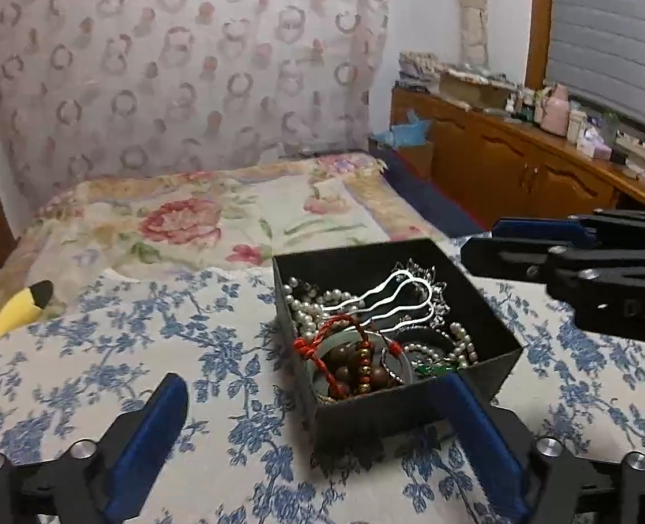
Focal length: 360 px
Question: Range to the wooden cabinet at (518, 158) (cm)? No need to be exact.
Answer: 133 cm

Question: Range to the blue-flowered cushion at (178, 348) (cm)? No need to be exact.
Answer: 25 cm

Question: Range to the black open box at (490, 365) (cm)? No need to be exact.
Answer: 18 cm

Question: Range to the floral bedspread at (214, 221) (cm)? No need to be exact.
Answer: 99 cm

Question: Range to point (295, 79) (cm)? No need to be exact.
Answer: 184 cm

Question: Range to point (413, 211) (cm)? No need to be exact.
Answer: 109 cm

